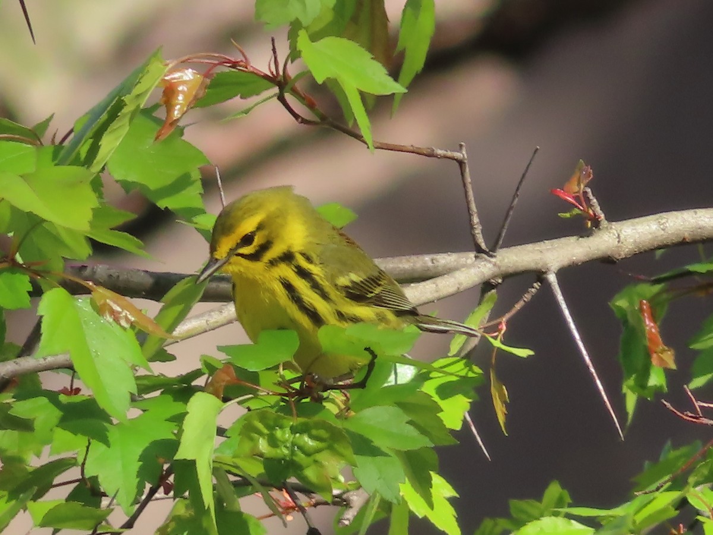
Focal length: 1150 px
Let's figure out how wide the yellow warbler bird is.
It measures about 2.1 inches.

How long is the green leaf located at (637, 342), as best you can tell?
That's around 2.1 inches.

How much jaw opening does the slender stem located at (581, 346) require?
Something like 0.1 inches.

